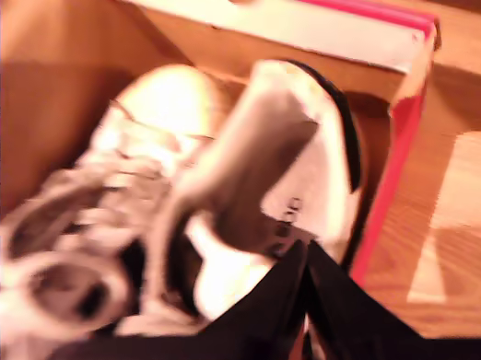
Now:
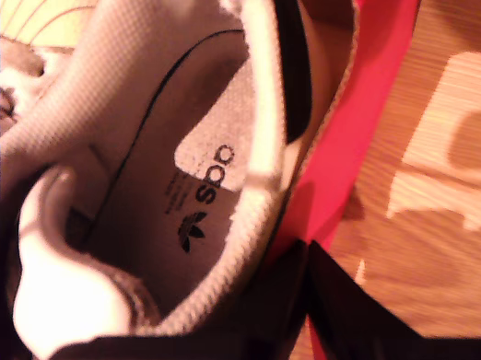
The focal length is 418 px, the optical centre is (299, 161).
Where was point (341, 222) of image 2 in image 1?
[376, 248]
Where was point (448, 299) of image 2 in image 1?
[456, 304]
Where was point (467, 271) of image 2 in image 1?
[470, 283]
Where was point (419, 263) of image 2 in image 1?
[434, 278]
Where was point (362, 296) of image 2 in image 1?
on the gripper
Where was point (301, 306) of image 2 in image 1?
on the gripper
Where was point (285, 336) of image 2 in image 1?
on the gripper
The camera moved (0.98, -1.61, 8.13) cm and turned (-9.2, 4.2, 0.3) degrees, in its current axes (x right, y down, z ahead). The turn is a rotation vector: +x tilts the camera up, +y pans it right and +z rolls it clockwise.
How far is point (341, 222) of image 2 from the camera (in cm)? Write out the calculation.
In image 1: (376, 248)
Lens distortion: small
With the camera's turn undone = (376, 248) rotated by (9.2, -4.2, -0.3) degrees = (344, 179)
Shift in y = 179 - 222 = -43 px
Pixels from centre = 179 - 161 = 18 px
Depth = (focal length * move down - pixels from centre * move ahead) / shift = (418 * (-1.61) - 18 * 8.13) / (-43) = (-672.98 - 146.34) / (-43) = -819.32 / (-43) = 19.1 cm
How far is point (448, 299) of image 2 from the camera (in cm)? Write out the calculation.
In image 1: (456, 304)
Lens distortion: small
With the camera's turn undone = (456, 304) rotated by (9.2, -4.2, -0.3) degrees = (417, 229)
Shift in y = 229 - 299 = -70 px
Pixels from centre = 229 - 161 = 68 px
Depth = (focal length * move down - pixels from centre * move ahead) / shift = (418 * (-1.61) - 68 * 8.13) / (-70) = (-672.98 - 552.84) / (-70) = -1225.82 / (-70) = 17.5 cm
